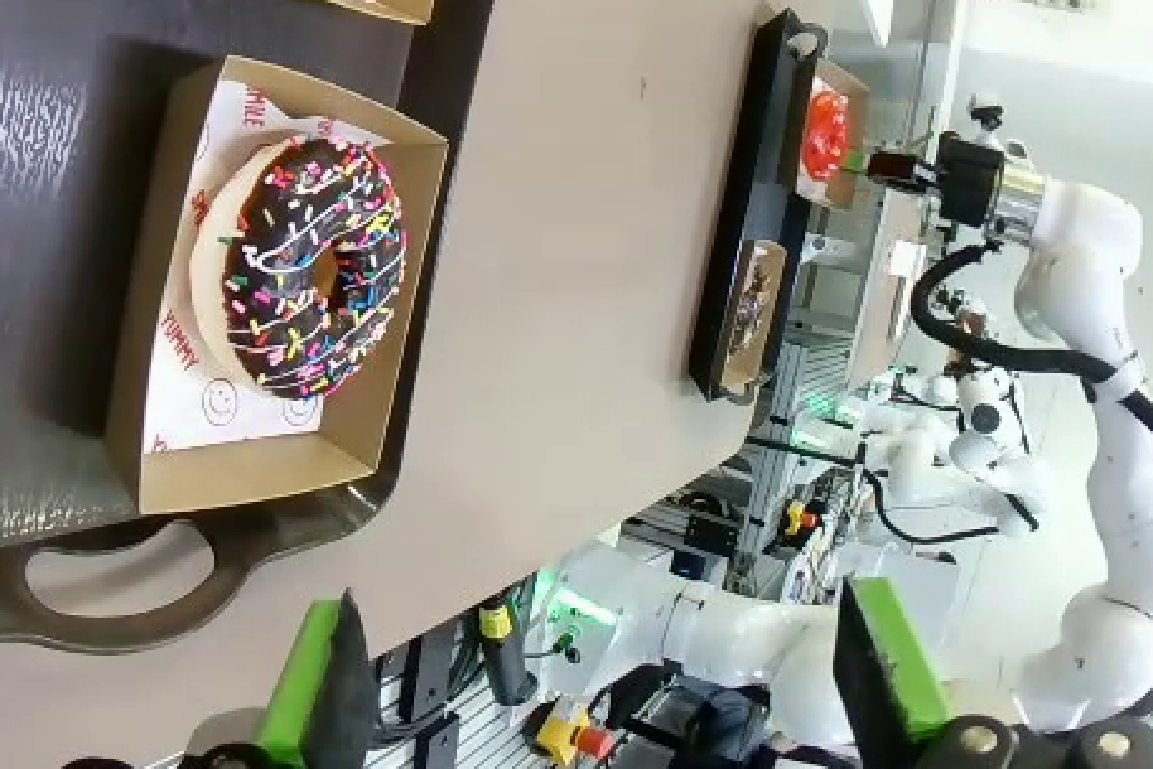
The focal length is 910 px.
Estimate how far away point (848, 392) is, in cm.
268.6
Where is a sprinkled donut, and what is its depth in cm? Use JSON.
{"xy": [304, 243], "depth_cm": 28.6}
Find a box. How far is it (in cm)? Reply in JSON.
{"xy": [243, 470], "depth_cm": 31.1}
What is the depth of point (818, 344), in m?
2.83
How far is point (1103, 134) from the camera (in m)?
4.14
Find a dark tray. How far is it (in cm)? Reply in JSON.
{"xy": [6, 28], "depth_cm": 20.5}
